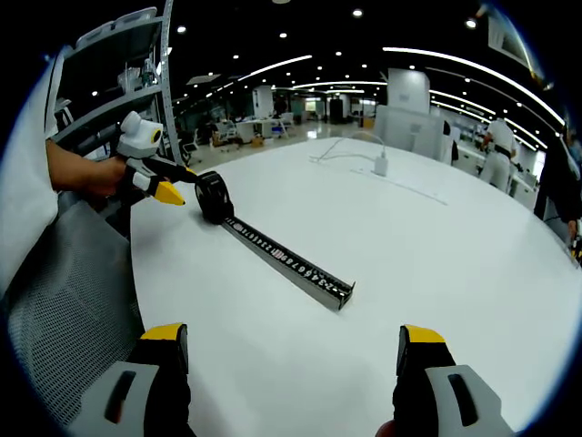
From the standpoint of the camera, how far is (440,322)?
0.473 feet

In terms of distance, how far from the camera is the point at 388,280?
199 millimetres

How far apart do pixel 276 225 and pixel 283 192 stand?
116 millimetres

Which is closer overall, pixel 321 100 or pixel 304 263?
pixel 304 263

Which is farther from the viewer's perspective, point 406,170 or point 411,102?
point 411,102

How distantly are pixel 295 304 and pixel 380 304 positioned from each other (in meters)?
0.089

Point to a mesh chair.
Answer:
[65, 301]

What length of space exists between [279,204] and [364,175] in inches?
10.23

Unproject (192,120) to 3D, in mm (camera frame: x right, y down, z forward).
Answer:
(-2869, -3126, 4254)

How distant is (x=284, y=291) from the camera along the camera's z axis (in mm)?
197

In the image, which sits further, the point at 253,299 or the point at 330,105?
the point at 330,105

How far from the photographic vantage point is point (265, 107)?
476.3 cm

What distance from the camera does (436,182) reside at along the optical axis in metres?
0.454

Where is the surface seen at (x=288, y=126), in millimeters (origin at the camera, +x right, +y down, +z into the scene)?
(-128, -2723, 4480)

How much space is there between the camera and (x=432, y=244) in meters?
0.243

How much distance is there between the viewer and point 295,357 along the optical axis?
0.139 meters

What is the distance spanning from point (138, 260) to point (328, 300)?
29.3cm

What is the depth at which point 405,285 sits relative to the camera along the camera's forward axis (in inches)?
7.55
